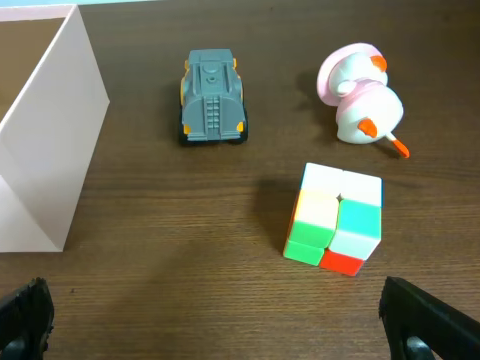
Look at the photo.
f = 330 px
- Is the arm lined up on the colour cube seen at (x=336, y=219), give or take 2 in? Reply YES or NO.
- NO.
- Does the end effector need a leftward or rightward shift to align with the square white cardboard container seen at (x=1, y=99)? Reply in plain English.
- To line up with the square white cardboard container seen at (x=1, y=99), the gripper must shift left.
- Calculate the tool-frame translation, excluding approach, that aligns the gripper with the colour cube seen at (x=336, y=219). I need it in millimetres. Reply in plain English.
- The sideways and vertical offset from the gripper's axis to the colour cube seen at (x=336, y=219) is 76 mm right and 31 mm down.
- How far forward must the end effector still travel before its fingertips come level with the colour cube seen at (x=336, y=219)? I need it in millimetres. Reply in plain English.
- Projected onto the approach axis, the distance from the fingertips to the colour cube seen at (x=336, y=219) comes to 95 mm.
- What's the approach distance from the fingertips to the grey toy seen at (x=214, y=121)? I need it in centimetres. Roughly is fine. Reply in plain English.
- The approach depth from the fingertips to the grey toy seen at (x=214, y=121) is about 19 cm.
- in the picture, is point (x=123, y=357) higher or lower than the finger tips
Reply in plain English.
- Point (x=123, y=357) is lower in the picture.
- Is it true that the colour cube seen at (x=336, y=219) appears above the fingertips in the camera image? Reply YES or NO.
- YES.
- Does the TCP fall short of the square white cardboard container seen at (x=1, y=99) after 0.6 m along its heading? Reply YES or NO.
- NO.
